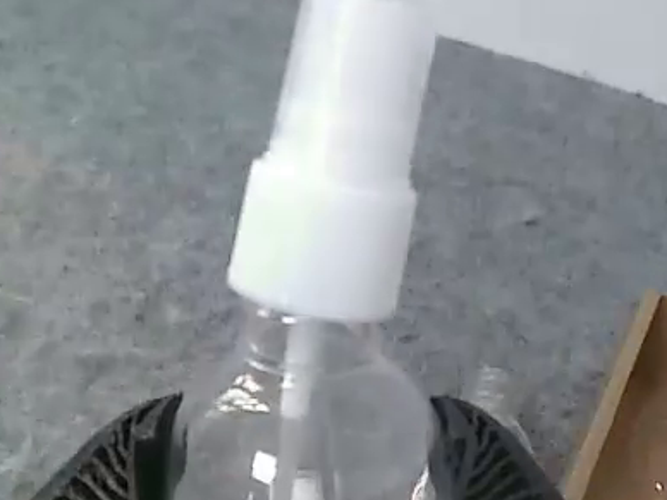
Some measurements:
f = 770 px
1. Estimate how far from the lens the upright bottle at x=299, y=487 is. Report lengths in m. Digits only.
0.116
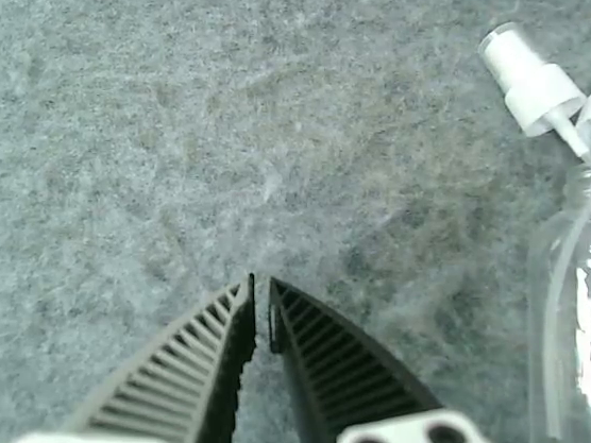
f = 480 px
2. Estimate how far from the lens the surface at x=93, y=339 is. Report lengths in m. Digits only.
0.149
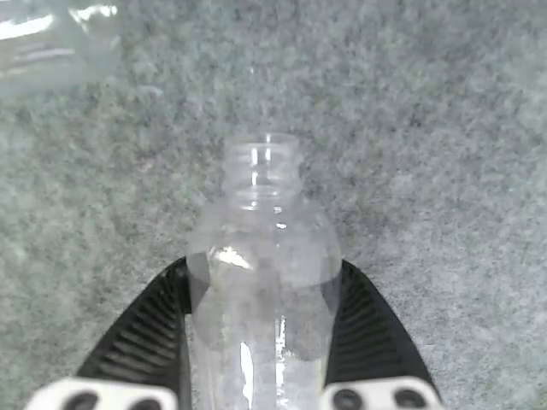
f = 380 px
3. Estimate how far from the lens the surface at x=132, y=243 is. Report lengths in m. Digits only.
0.132
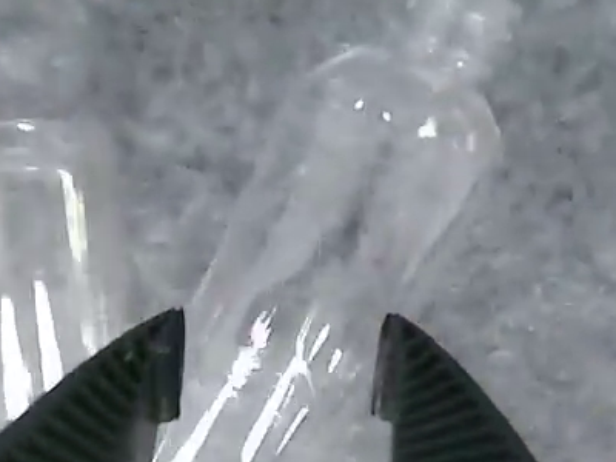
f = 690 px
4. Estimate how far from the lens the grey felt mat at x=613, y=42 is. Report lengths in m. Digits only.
0.148
